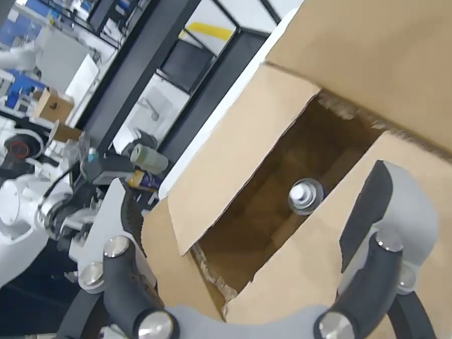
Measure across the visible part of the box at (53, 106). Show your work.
Actual size ≈ 16.0 cm
Endpoints: (47, 120), (60, 94)
Apparent size = √((60 − 47)² + (120 − 94)²) = 29 px
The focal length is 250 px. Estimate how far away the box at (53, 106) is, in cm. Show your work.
Distance from the camera = focal length × actual size ÷ apparent size = 250 × 16.0 ÷ 29 = 137.9 cm
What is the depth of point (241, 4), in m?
1.840
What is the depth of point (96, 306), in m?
0.073
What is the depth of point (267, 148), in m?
0.248
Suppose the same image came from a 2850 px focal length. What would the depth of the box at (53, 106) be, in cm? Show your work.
Distance from the camera = focal length × actual size ÷ apparent size = 2850 × 16.0 ÷ 29 = 1572.4 cm
